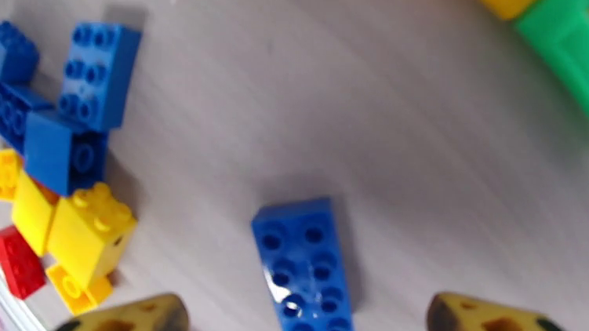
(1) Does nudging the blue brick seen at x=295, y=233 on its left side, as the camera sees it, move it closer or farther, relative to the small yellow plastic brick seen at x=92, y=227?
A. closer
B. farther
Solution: B
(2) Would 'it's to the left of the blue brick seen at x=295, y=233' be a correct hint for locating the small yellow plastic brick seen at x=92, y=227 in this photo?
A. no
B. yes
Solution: B
